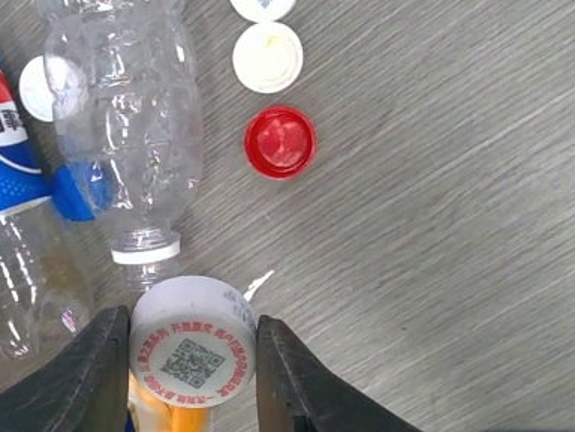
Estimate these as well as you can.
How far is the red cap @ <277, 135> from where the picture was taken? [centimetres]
29.4 cm
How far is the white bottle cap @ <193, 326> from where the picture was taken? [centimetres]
13.3 cm
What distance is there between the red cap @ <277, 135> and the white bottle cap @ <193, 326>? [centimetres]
17.9 cm
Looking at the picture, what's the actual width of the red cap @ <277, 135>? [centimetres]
3.2 cm
